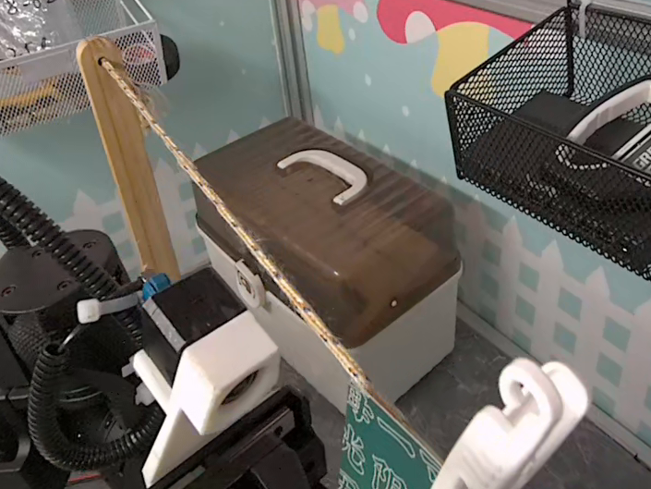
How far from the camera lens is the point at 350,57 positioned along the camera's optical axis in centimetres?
88.3

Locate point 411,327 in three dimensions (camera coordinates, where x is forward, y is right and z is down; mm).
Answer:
(689, 97, 83)

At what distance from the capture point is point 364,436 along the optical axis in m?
0.193

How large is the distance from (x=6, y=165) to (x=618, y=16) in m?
0.749

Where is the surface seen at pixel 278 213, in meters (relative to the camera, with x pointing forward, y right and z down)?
(0.691, -0.050, -0.035)

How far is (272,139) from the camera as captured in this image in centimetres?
81.8

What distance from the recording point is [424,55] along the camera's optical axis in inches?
29.49

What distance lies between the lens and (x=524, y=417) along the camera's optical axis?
5.41 inches

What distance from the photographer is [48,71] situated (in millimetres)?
679

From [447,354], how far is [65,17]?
0.591 meters

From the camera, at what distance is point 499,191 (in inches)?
18.53

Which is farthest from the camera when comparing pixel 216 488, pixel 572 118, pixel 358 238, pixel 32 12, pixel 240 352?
pixel 32 12

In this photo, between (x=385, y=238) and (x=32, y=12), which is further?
(x=32, y=12)

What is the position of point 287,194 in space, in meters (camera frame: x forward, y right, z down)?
(0.718, -0.041, -0.056)

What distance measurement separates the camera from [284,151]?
79.2 centimetres

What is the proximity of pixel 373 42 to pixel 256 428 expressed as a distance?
0.630 metres

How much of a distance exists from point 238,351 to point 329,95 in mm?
781

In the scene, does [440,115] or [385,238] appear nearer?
[385,238]

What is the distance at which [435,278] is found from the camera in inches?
26.63

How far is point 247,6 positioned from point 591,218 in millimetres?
679

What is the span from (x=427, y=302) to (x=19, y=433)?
0.447m

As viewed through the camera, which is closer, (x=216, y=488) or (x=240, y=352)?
(x=240, y=352)

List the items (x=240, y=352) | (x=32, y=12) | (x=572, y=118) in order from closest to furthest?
1. (x=240, y=352)
2. (x=572, y=118)
3. (x=32, y=12)
